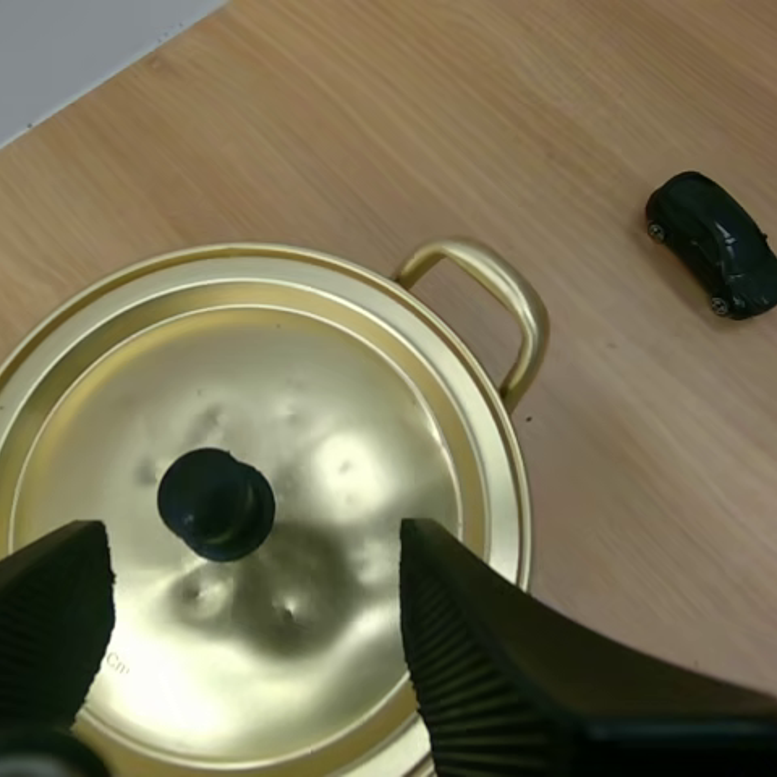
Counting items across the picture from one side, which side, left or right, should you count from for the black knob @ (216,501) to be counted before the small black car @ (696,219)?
left
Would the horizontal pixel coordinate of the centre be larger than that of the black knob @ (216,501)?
yes
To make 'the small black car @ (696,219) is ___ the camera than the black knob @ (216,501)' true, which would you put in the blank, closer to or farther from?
farther from
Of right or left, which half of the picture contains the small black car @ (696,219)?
right
